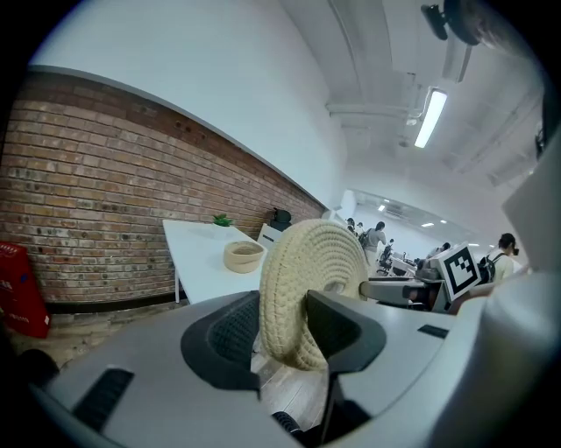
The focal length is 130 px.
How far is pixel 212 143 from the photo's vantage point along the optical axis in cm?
83.7

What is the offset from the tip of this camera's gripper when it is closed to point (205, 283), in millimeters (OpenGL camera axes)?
(-273, -144, -287)

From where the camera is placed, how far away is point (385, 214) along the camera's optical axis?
4.53 m

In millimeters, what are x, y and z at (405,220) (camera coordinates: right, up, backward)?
(4696, 188, -3999)

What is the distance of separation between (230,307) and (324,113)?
8.103ft

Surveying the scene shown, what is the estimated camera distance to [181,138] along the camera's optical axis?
0.66 meters

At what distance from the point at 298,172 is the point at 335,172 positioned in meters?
1.48

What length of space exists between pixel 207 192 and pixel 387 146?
3458 mm

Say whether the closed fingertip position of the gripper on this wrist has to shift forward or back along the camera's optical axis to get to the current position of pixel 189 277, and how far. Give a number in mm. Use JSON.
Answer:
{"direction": "forward", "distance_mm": 275}

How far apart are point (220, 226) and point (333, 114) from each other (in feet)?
7.89

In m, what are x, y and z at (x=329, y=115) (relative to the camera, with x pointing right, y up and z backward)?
(0.765, 1.818, -1.745)

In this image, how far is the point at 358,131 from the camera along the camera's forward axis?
7.172 feet

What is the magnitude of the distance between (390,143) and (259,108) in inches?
110.23

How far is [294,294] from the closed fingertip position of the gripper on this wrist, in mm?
8

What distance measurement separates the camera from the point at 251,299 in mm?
94

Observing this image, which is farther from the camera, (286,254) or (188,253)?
(188,253)

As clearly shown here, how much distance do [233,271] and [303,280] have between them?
1.631ft

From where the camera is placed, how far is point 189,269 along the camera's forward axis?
425 mm

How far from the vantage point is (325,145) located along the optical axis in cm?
196.1

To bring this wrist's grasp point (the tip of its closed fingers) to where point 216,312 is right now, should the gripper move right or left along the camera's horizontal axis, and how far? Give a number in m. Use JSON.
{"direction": "left", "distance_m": 0.048}

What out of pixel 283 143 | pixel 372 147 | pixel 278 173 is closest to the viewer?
pixel 283 143

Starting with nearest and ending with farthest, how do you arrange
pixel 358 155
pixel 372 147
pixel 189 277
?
pixel 189 277, pixel 372 147, pixel 358 155

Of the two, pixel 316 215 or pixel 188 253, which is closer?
pixel 188 253

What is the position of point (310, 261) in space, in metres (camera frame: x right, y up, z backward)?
(0.025, -0.032, -0.115)

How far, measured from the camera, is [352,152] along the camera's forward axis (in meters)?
2.86

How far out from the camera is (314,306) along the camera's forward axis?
9.9 cm

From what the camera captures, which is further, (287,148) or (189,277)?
(287,148)
